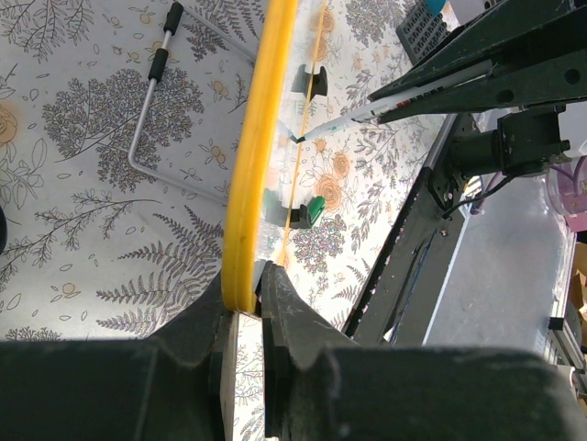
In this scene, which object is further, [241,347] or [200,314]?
[241,347]

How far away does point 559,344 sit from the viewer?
86.8 centimetres

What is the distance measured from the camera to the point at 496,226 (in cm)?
73.0

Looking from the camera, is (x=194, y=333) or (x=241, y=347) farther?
(x=241, y=347)

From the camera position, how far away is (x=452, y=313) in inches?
23.27

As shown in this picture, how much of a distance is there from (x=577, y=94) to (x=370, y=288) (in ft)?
1.030

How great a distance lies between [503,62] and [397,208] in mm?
307

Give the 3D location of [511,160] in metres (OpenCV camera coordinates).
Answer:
(0.290, -0.080, 0.553)

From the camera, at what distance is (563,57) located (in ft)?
0.632

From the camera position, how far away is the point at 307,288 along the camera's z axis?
0.404 metres

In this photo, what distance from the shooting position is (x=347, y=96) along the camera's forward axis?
48.1 cm

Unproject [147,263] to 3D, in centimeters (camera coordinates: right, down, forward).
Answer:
(-11.2, 3.3, 29.2)

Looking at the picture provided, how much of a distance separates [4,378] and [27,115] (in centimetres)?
27.7

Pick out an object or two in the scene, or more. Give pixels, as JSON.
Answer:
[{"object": "wire stand", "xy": [157, 66]}]

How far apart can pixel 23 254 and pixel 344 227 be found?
31.5cm

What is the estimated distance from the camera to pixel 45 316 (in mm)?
241

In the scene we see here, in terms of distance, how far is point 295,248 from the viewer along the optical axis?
15.66 inches

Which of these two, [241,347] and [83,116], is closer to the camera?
[83,116]
